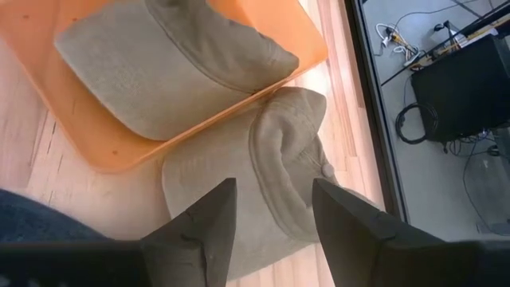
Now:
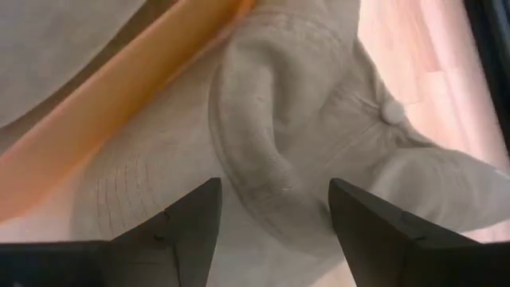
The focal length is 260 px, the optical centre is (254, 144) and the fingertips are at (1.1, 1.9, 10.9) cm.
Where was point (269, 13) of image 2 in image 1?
[290, 105]
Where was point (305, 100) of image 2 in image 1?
[293, 150]
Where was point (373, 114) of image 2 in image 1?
[317, 169]
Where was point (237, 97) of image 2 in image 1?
[267, 138]
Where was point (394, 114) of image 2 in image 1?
[328, 172]
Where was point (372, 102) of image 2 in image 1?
[318, 163]
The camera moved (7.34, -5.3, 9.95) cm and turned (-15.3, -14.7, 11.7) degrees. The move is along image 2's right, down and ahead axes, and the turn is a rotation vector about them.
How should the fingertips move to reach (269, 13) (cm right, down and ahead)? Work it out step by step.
Same point in image 1: (290, 105)
Lens distortion: small
Corrected for the turn = (290, 105) rotated by (15.3, 14.7, -11.7) degrees = (350, 8)
Disparity in x = 350 - 269 = 81 px
Pixels from centre = 350 - 254 = 96 px
Depth = (focal length * move right - pixels from centre * move ahead) / disparity = (260 * 7.34 - 96 * 9.95) / 81 = (1908.4 - 955.2) / 81 = 953.2 / 81 = 11.8 cm
Right of the camera = (x - centre x) * depth / focal length = (269 - 254) * 11.8 / 260 = 0.7 cm
Down from the camera = (y - centre y) * depth / focal length = (13 - 144) * 11.8 / 260 = -5.9 cm
From the fingertips = (right, down, depth) - fingertips = (0.7, -5.9, 11.8) - (1.1, 1.9, 10.9) = (-0.4, -7.8, 0.9) cm
Between the fingers? no
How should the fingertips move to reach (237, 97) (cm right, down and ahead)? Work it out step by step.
Same point in image 1: (267, 138)
Lens distortion: small
Corrected for the turn = (267, 138) rotated by (15.3, 14.7, -11.7) degrees = (329, 54)
Disparity in x = 329 - 237 = 92 px
Pixels from centre = 329 - 254 = 75 px
Depth = (focal length * move right - pixels from centre * move ahead) / disparity = (260 * 7.34 - 75 * 9.95) / 92 = (1908.4 - 746.25) / 92 = 1162.15 / 92 = 12.6 cm
Right of the camera = (x - centre x) * depth / focal length = (237 - 254) * 12.6 / 260 = -0.8 cm
Down from the camera = (y - centre y) * depth / focal length = (97 - 144) * 12.6 / 260 = -2.3 cm
From the fingertips = (right, down, depth) - fingertips = (-0.8, -2.3, 12.6) - (1.1, 1.9, 10.9) = (-1.9, -4.2, 1.7) cm
Between the fingers? no
